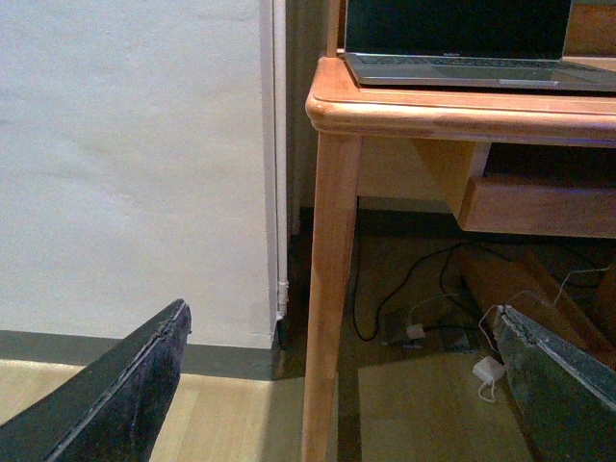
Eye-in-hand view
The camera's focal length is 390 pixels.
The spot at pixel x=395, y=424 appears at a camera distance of 33.6in.
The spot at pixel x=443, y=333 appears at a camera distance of 43.2in.
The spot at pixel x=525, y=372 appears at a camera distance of 3.5in.
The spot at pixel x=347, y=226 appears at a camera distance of 15.0in.
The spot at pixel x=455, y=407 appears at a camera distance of 35.0in.
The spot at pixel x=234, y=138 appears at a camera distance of 25.6in.
